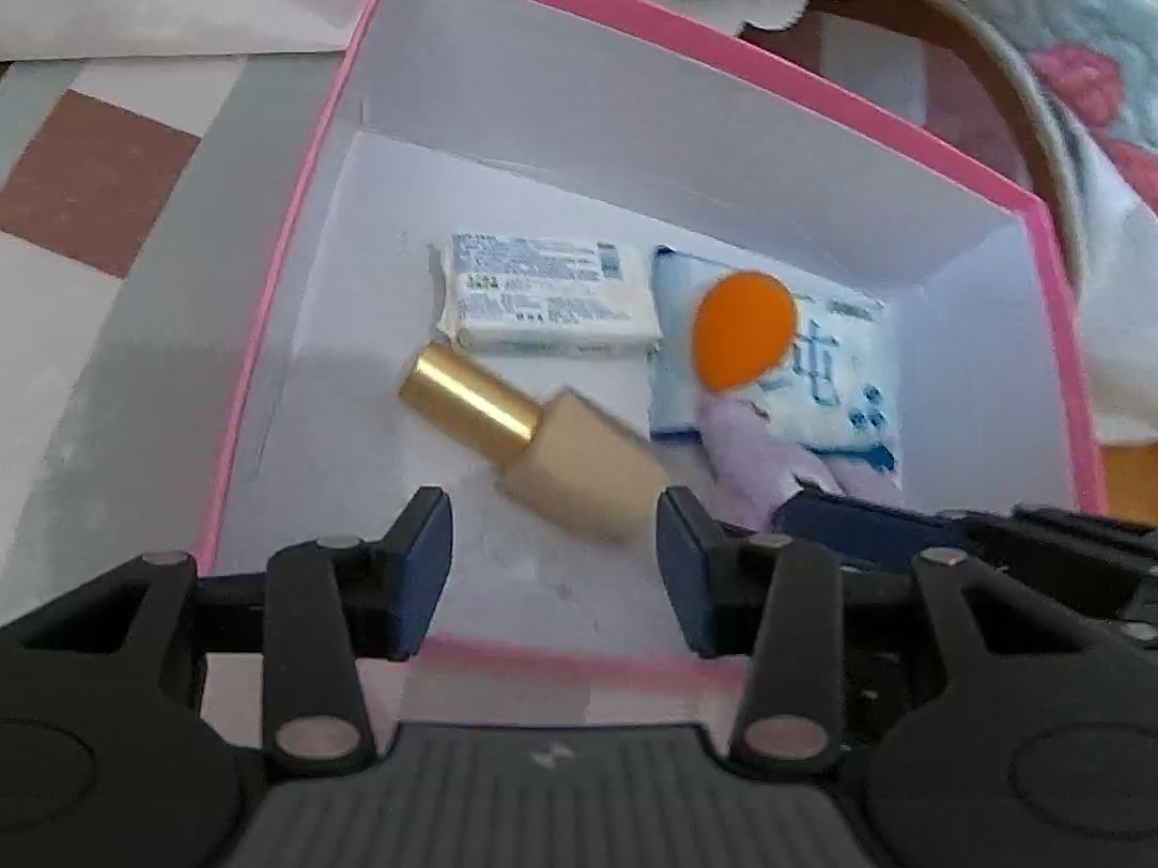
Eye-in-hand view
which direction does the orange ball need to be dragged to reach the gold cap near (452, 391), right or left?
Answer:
left
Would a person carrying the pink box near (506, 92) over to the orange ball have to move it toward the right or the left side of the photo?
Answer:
right
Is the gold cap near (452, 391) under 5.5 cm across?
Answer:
yes
